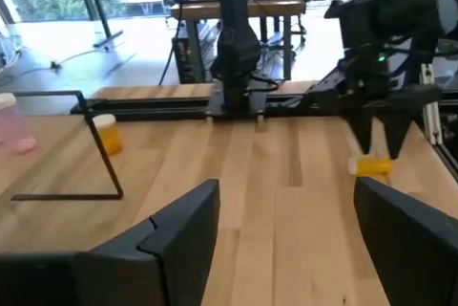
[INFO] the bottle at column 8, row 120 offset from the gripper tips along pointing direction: 20.2 cm
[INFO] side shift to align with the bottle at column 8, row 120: 26.6 cm to the left
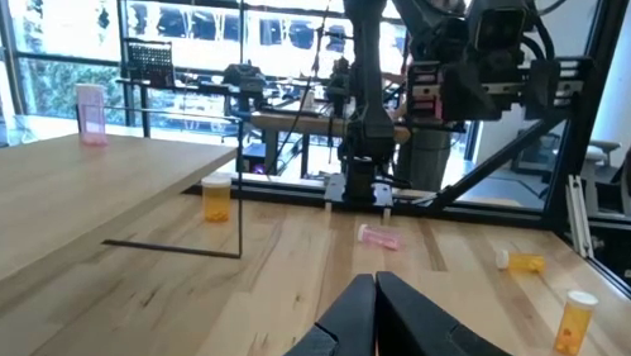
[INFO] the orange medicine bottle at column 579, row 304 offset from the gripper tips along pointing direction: 23.7 cm
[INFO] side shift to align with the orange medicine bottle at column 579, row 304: 21.9 cm to the right
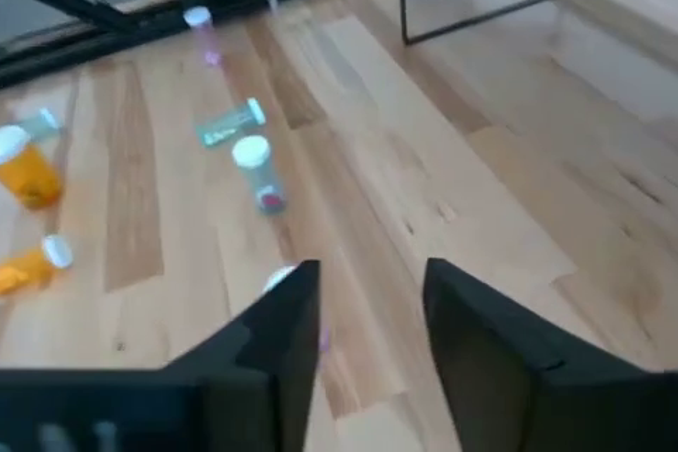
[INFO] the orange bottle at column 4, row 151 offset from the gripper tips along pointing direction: 27.0 cm
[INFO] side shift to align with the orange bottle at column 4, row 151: 28.4 cm to the left
